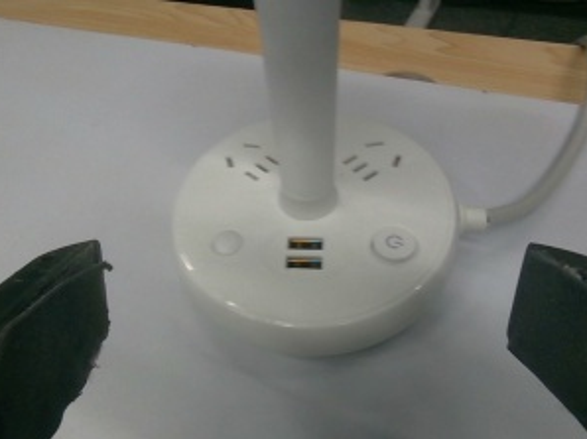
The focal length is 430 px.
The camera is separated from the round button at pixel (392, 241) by 16 centimeters.
